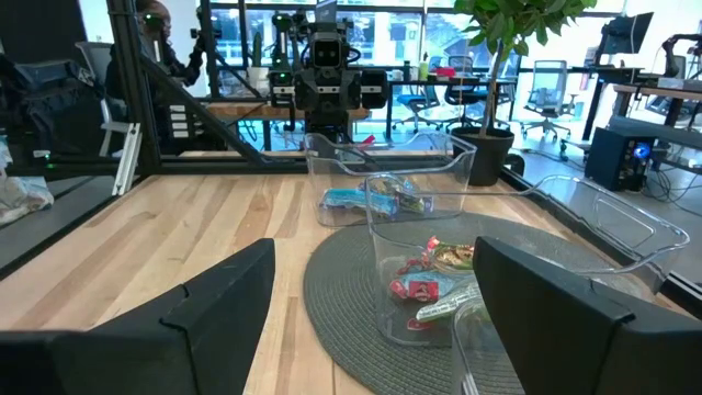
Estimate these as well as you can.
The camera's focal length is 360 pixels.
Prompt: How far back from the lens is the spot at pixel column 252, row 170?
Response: 75.3 cm

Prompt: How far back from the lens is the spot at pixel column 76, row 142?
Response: 82.3 cm

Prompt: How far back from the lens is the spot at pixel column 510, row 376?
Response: 28.3 cm

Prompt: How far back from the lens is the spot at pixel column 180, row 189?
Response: 67.1 cm

